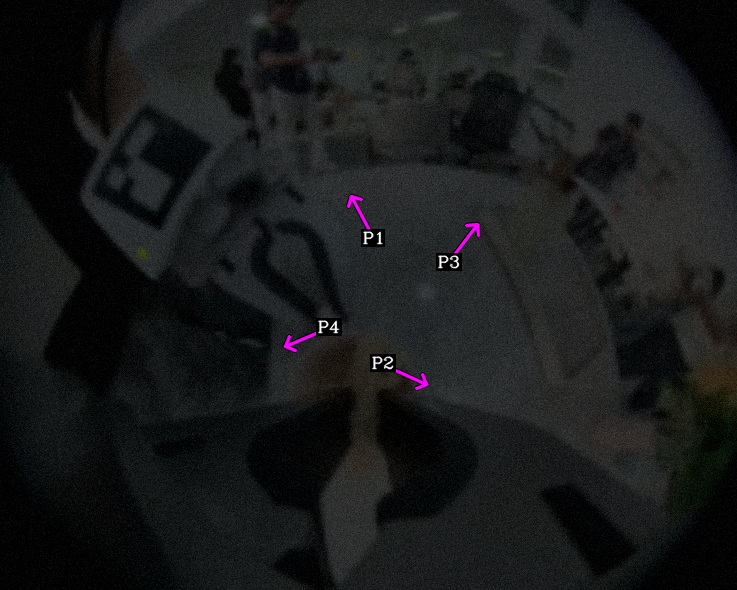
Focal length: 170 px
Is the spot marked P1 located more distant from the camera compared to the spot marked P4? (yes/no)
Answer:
yes
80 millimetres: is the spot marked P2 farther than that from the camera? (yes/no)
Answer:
yes
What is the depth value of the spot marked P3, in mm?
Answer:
about 267 millimetres
